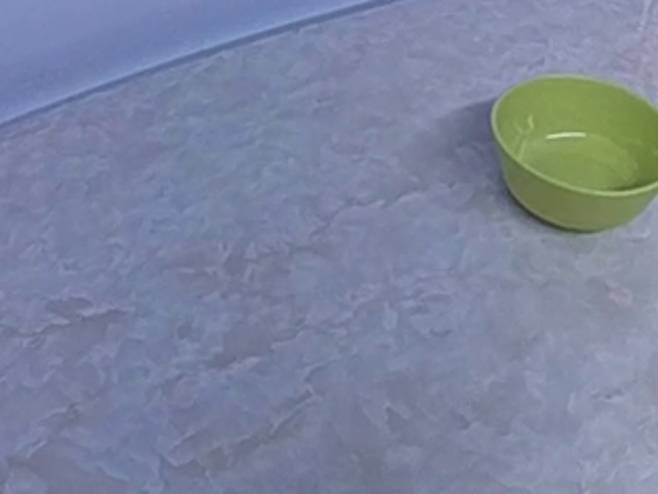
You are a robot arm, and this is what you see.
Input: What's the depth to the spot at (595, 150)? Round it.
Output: 45 centimetres.
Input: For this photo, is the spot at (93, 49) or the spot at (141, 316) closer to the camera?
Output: The spot at (141, 316).
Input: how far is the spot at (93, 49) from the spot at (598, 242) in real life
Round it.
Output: 40 centimetres.
